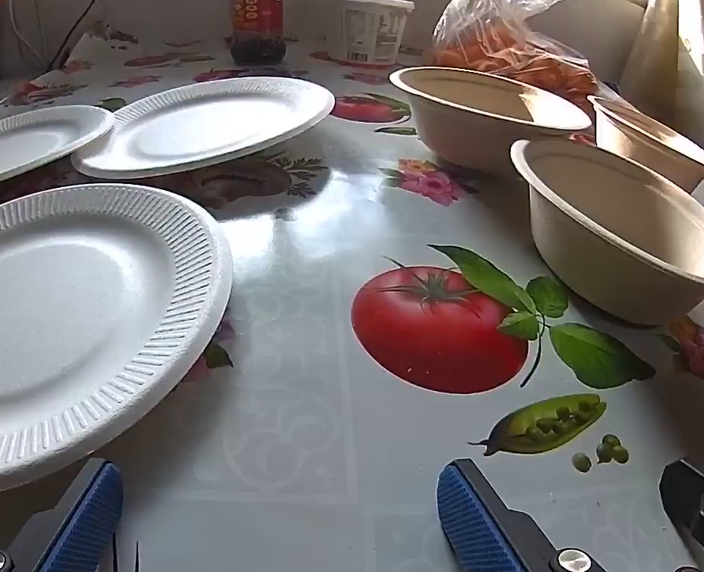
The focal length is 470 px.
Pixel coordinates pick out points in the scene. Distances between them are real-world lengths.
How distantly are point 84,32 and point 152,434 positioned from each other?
0.707m

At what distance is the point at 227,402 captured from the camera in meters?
0.135

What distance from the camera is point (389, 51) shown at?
20.75 inches

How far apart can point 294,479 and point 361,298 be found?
81 mm

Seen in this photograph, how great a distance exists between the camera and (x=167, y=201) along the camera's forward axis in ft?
0.666

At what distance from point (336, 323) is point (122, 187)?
135 millimetres

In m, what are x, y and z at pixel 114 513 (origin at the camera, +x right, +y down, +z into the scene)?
(-0.057, 0.055, 0.094)

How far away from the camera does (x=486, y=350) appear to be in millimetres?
166

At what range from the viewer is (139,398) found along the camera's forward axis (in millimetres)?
116

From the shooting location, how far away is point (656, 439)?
0.141 m

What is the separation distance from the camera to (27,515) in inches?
3.69

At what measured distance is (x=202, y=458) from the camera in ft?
0.389

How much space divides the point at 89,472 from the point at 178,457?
32mm

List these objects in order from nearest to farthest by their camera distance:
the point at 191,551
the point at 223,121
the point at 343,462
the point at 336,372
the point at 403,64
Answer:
the point at 191,551 < the point at 343,462 < the point at 336,372 < the point at 223,121 < the point at 403,64

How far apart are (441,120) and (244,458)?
21.1 centimetres

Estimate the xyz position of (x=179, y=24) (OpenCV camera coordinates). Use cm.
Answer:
(-24.3, -41.4, 60.4)

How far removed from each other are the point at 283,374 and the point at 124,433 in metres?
0.054

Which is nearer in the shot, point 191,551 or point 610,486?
point 191,551

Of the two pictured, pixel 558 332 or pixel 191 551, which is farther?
pixel 558 332

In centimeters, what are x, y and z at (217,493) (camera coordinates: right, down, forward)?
(-3.5, 5.5, 11.1)

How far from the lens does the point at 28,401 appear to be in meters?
0.122

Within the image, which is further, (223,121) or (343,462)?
(223,121)

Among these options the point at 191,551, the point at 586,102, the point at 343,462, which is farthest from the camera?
the point at 586,102
